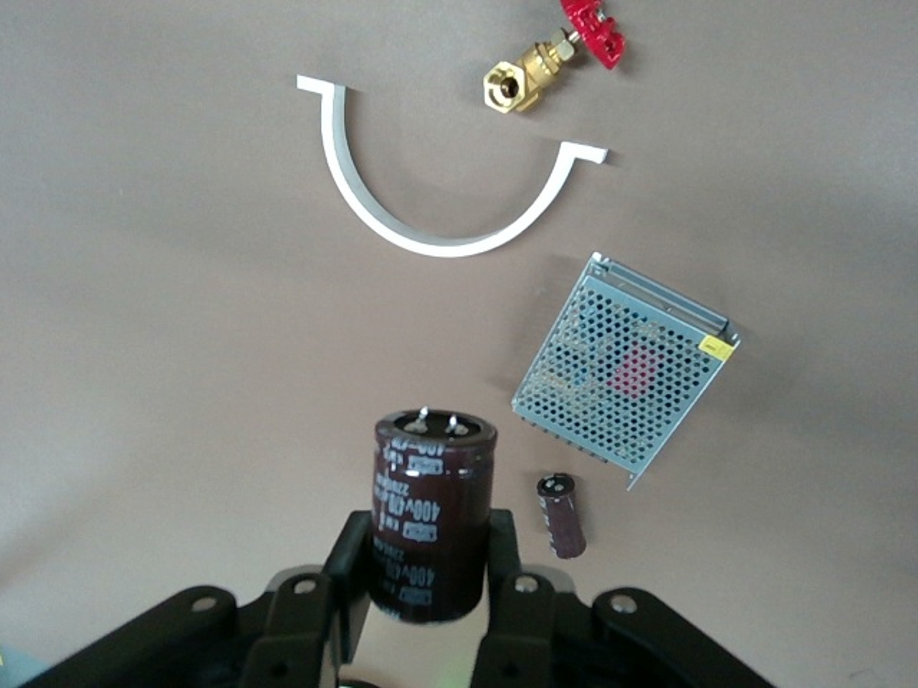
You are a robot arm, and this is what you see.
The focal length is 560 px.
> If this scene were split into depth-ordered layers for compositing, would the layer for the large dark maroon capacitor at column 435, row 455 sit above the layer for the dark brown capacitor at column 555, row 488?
Yes.
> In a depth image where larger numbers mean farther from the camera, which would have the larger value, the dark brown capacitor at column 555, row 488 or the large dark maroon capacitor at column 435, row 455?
The dark brown capacitor.
